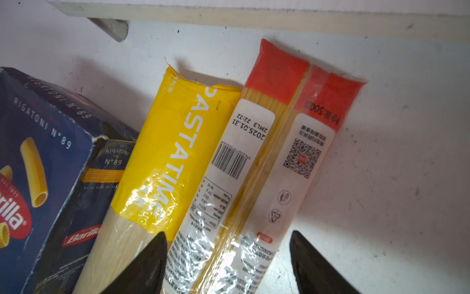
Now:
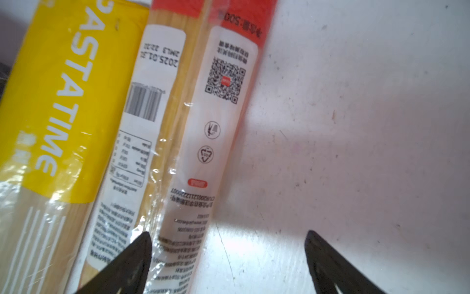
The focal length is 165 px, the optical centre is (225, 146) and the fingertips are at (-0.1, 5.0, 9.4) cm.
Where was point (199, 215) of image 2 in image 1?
[261, 265]
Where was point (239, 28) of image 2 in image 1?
[321, 117]
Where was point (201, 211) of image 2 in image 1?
[263, 262]
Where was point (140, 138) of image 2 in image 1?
[222, 189]
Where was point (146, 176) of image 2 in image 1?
[221, 221]
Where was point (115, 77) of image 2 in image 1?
[210, 142]
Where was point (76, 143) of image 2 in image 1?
[177, 194]
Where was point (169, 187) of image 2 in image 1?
[241, 234]
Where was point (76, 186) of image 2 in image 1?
[171, 226]
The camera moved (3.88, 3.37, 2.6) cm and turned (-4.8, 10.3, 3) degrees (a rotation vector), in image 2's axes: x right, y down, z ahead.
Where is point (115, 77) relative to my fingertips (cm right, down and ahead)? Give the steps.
In image 1: (210, 142)
Lens distortion: small
Without the rotation = (210, 142) rotated by (4.8, -10.3, -3) degrees = (179, 129)
Disparity in x = 179 - 115 = 64 px
Pixels from centre = 179 - 225 = -46 px
Depth = (focal length * move right - pixels from centre * move ahead) / disparity = (165 * 3.88 - (-46) * 2.6) / 64 = (640.2 - (-119.6)) / 64 = 759.8 / 64 = 11.9 cm
Right of the camera: about -7.9 cm
Down from the camera: about -4.7 cm
Offset = (right, down, depth) - fingertips = (-7.9, -4.7, 11.9) - (-0.1, 5.0, 9.4) = (-7.8, -9.7, 2.5) cm
If I closed now, would that point be between the fingertips? no
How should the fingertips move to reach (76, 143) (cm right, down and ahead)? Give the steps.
In image 1: (177, 194)
Lens distortion: small
Without the rotation = (177, 194) rotated by (4.8, -10.3, -3) degrees = (147, 185)
Disparity in x = 147 - 76 = 71 px
Pixels from centre = 147 - 225 = -78 px
Depth = (focal length * move right - pixels from centre * move ahead) / disparity = (165 * 3.88 - (-78) * 2.6) / 71 = (640.2 - (-202.8)) / 71 = 843 / 71 = 11.9 cm
Right of the camera = (x - centre x) * depth / focal length = (76 - 225) * 11.9 / 165 = -10.7 cm
Down from the camera = (y - centre y) * depth / focal length = (143 - 146) * 11.9 / 165 = -0.2 cm
Offset = (right, down, depth) - fingertips = (-10.7, -0.2, 11.9) - (-0.1, 5.0, 9.4) = (-10.6, -5.2, 2.5) cm
If I closed now, would that point be between the fingertips? no
